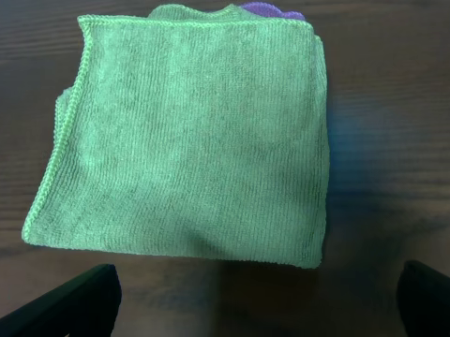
> The gripper needs to line up with the green cloth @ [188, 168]; what side-to-side move does that take? [mm]
left 32 mm
> How far away from the viewer does the green cloth sit? [mm]
approximately 158 mm
